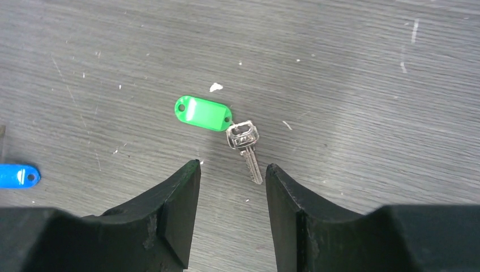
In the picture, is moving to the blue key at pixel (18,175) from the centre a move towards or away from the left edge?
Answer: towards
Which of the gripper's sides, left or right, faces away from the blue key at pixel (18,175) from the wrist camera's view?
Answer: right
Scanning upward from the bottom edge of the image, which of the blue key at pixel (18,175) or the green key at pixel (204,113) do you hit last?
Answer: the green key
